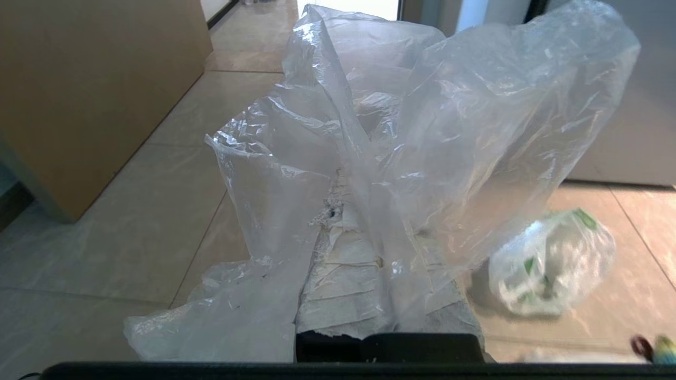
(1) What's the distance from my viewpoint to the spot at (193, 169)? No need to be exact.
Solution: Close to 115 centimeters.
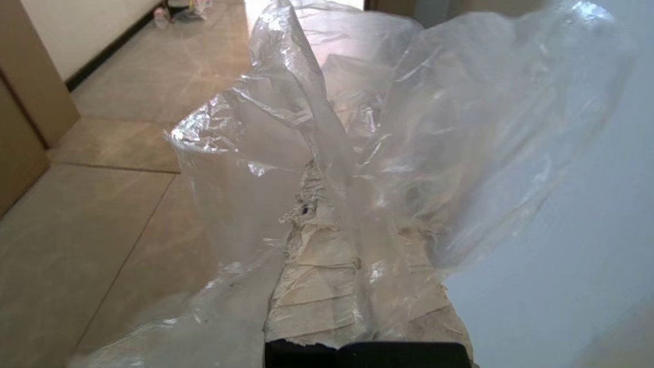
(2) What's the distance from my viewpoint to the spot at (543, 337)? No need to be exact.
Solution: Close to 33 centimeters.
